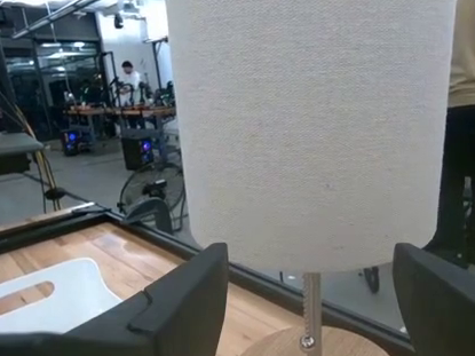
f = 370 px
How far is the lamp at 310,66 from the end of the gripper fingers (centimeters)? -> approximately 10.0 cm
